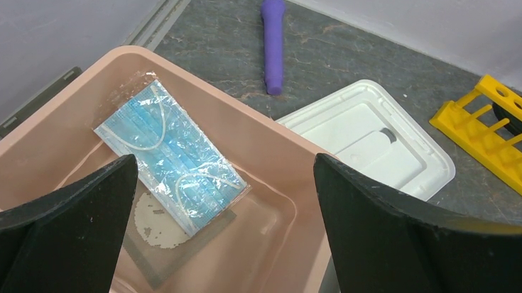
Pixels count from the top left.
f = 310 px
Q1. Which is closer, the white lid or the pale blue face mask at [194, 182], to the gripper fingertips?
A1. pale blue face mask

